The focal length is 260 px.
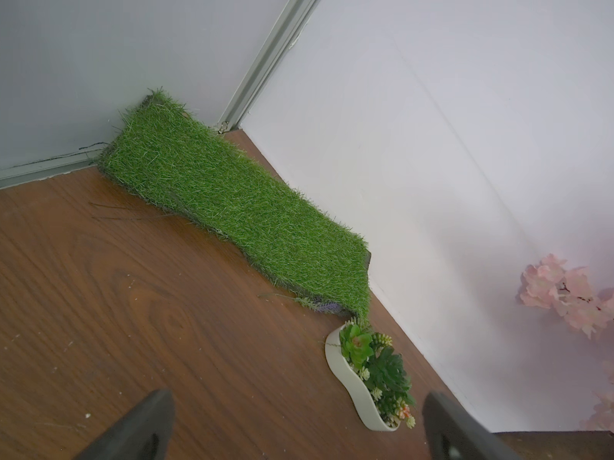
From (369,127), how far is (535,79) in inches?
9.60

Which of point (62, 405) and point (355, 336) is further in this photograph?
point (355, 336)

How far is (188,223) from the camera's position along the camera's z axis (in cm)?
37.0

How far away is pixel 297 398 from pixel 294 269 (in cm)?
17.5

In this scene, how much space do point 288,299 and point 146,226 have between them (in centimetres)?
23.5

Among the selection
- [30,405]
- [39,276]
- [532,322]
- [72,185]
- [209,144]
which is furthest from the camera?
[532,322]

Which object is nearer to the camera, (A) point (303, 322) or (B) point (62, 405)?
(B) point (62, 405)

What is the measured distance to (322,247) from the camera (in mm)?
498

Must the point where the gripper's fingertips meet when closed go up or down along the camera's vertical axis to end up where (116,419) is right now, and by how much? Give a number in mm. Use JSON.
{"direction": "down", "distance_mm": 95}

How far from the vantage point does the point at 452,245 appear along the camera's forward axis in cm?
54.5

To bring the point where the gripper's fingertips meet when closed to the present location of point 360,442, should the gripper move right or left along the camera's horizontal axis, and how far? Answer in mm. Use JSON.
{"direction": "right", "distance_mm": 84}

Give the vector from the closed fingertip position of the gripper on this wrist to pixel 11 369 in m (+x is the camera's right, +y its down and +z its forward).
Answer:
(-0.220, 0.041, 0.086)

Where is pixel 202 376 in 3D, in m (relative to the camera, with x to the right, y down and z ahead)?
(-0.117, 0.153, 0.273)

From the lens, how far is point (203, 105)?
1.561 ft

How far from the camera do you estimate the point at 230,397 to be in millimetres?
281

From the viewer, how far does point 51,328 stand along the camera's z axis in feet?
0.678

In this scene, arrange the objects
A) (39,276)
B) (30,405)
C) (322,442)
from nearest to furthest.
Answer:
(30,405), (39,276), (322,442)

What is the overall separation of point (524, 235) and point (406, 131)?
0.280m

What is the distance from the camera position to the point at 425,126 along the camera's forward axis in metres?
0.490

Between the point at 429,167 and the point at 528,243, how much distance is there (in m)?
0.223

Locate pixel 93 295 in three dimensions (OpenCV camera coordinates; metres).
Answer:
(-0.211, 0.061, 0.242)

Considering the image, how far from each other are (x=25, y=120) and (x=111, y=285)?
6.30 inches

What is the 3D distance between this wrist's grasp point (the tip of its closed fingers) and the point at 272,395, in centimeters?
27.5

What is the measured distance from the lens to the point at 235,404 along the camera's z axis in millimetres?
281

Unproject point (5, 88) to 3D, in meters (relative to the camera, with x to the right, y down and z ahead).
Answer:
(-0.242, -0.106, 0.205)

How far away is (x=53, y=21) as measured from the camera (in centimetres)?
20.2

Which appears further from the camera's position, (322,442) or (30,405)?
(322,442)
